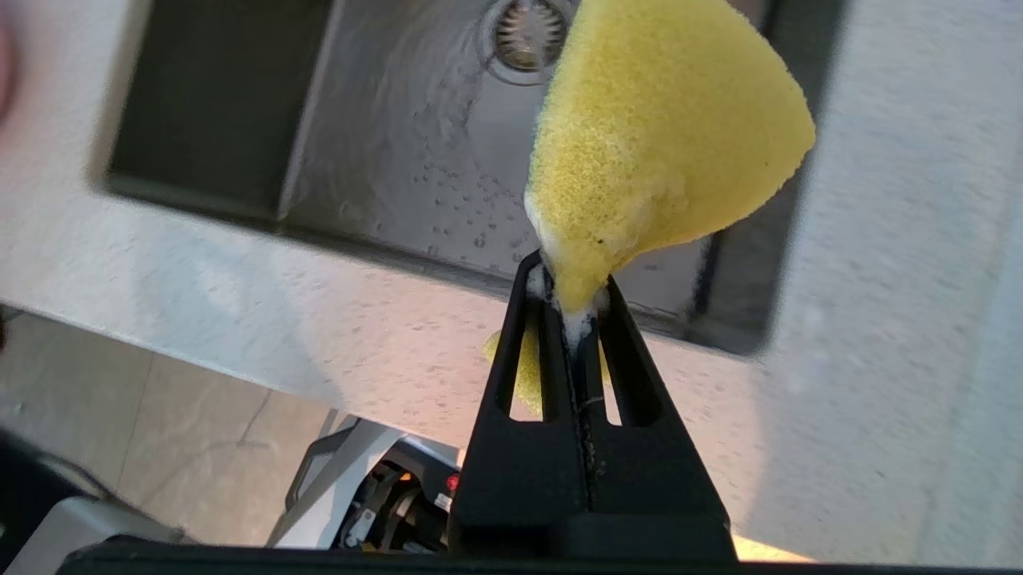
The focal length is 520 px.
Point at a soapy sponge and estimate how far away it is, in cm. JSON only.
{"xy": [655, 136], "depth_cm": 9.4}
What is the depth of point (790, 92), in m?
0.101
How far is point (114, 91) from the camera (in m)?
0.404
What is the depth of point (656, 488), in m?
0.070
